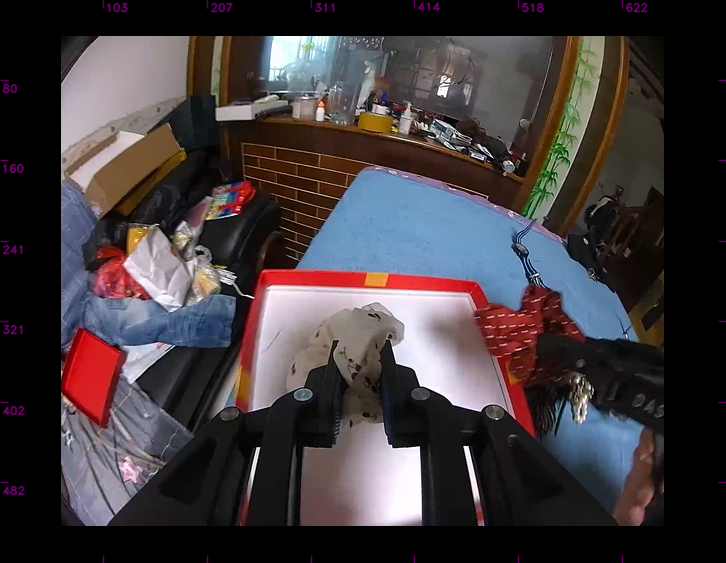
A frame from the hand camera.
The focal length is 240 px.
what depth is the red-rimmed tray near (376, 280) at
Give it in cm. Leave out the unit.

27.2

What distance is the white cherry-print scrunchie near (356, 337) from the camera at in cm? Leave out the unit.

11.5

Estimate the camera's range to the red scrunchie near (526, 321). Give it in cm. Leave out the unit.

13.4

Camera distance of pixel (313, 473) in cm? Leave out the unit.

14.1

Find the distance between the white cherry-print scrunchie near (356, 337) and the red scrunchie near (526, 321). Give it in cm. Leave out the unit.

11.4

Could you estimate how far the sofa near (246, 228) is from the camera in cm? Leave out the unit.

75.9

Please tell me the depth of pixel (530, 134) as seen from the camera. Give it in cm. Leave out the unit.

59.6

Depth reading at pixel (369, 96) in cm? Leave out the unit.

64.7

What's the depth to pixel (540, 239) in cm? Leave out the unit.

53.4

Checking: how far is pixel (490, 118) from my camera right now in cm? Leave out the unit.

64.2

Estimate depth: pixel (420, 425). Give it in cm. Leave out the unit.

6.8

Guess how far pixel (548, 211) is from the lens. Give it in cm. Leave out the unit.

80.4

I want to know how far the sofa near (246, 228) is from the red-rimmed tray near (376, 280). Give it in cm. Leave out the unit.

66.7

